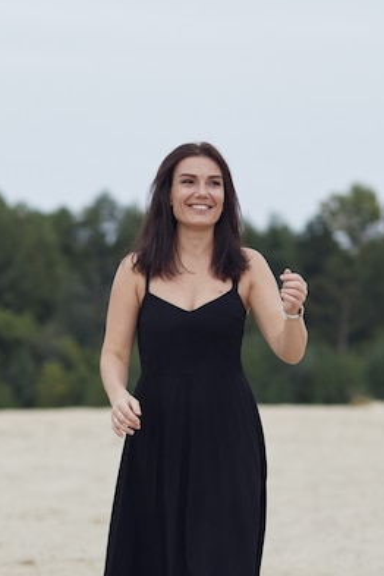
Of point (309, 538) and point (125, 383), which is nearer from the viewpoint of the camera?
point (125, 383)

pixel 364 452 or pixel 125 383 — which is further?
pixel 364 452

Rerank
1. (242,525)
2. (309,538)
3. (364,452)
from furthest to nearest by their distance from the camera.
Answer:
(364,452) > (309,538) > (242,525)

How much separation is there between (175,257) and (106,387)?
0.53m

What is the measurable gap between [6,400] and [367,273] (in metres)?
18.6

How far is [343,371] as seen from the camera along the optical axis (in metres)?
51.4

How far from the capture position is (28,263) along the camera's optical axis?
75046 mm

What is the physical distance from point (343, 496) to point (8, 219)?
62081mm

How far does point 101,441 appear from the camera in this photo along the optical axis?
19.9 m

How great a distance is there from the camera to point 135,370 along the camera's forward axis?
51.8 m

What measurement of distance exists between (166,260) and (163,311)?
213 mm

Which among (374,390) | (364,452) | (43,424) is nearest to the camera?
(364,452)

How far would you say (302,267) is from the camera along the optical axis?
237ft

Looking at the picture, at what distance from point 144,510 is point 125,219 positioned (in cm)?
7385

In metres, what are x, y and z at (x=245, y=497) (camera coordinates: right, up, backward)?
(0.18, -0.72, -5.49)

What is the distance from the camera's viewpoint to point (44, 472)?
634 inches

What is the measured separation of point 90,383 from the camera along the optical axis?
64.9 meters

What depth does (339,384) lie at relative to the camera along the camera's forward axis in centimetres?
5057

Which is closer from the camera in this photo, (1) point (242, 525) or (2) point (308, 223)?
(1) point (242, 525)

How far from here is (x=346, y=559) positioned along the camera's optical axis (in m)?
10.1

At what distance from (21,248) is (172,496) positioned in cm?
6867

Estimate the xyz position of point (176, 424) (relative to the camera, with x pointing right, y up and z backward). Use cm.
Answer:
(-5, -47, -555)

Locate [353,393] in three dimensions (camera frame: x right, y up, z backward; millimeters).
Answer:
(4539, -2958, -45163)
